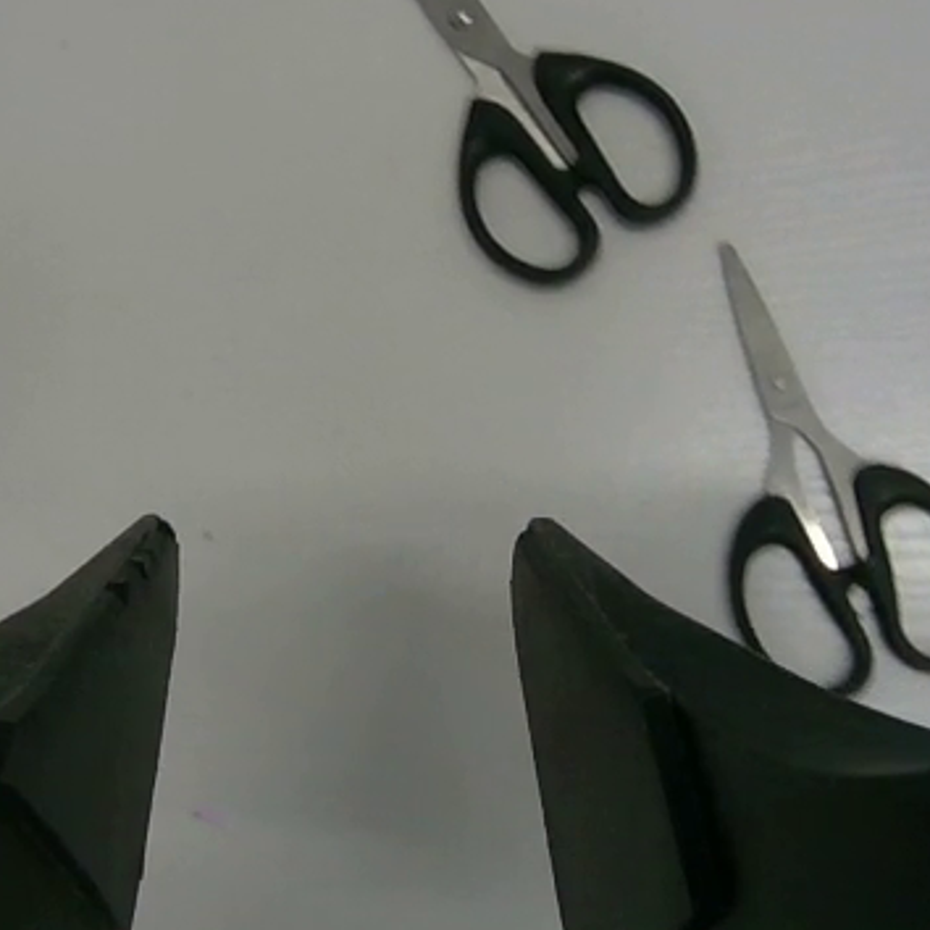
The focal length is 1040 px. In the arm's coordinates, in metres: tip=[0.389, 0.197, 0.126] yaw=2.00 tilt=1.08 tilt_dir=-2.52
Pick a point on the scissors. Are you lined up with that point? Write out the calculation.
Scissors: pixel (521, 119)
Where the gripper would land if it went straight down: (522, 565)
Offset right in the image ≈ 0.006 m
Offset up in the image ≈ 0.124 m
Image right, in the arm's axes = (cos(yaw), sin(yaw)) = (cos(2.00), sin(2.00)) = (-0.416, 0.909)
Image up, in the arm's axes = (-sin(yaw), cos(yaw)) = (-0.909, -0.416)
Move = offset right × image right + offset up × image up = 0.006 × (-0.416, 0.909) + 0.124 × (-0.909, -0.416) = (-0.115, -0.046) m
Target = tip + move = (0.389, 0.197) + (-0.115, -0.046) = (0.274, 0.151) m
Length of the move = √((-0.115)² + (-0.046)²) = 0.124 m
Lined up (within 0.02 m)? 0.124 ≥ 0.02, so no
